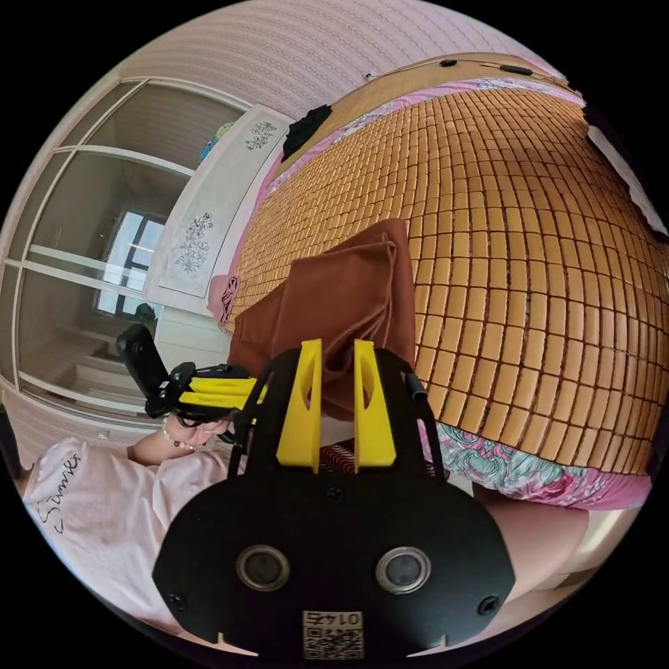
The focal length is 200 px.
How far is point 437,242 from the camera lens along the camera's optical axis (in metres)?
0.249

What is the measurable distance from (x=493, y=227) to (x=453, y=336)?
0.168m

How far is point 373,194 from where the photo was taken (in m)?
0.376

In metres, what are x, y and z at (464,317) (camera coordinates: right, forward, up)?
(0.163, 0.208, 0.027)

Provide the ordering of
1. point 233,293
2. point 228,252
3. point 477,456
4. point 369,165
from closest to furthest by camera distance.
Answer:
1. point 477,456
2. point 369,165
3. point 233,293
4. point 228,252

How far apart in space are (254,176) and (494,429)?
194.6cm

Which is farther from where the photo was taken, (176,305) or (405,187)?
(176,305)

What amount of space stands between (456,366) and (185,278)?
62.69 inches

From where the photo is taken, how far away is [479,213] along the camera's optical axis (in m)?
0.200

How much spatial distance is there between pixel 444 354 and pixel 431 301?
74 mm

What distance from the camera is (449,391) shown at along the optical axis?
20.6 centimetres

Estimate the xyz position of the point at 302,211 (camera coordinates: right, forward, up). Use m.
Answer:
(-0.107, 0.602, 0.453)

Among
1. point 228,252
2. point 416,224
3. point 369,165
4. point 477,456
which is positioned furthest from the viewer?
point 228,252

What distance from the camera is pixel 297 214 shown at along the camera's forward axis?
626 mm

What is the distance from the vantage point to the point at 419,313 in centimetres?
25.2

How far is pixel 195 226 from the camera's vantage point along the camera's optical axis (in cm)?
108.0

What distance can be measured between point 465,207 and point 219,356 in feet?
5.964

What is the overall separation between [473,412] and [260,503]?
23.3 centimetres

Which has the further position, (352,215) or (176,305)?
(176,305)

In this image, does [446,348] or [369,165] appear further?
[369,165]

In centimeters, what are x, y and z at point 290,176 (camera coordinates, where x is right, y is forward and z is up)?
(-23.2, 85.9, 91.4)

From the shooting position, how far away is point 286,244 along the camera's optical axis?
62.2 centimetres

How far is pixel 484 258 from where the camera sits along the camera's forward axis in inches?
7.73
